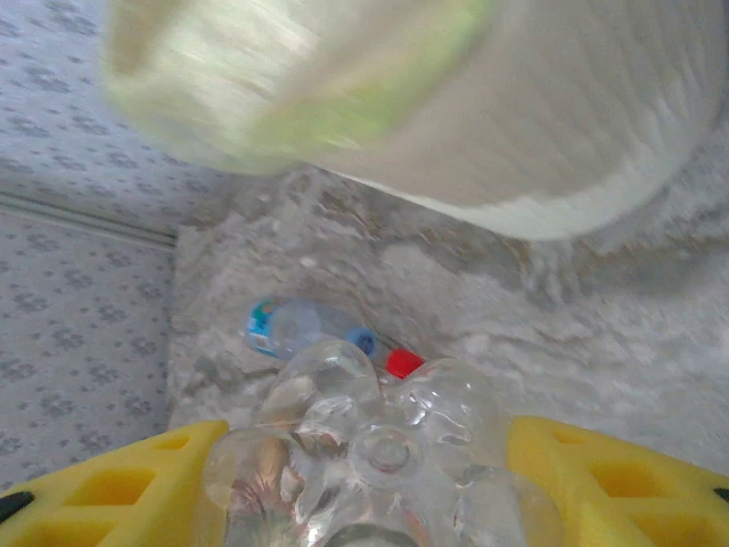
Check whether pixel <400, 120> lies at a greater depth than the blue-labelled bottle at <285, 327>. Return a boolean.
false
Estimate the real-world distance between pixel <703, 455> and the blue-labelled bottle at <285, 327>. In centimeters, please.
35.9 cm
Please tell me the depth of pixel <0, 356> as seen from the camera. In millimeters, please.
711 mm
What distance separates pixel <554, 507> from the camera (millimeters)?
72 mm
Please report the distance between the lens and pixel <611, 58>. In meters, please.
0.185 m
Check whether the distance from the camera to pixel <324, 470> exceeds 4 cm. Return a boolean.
true
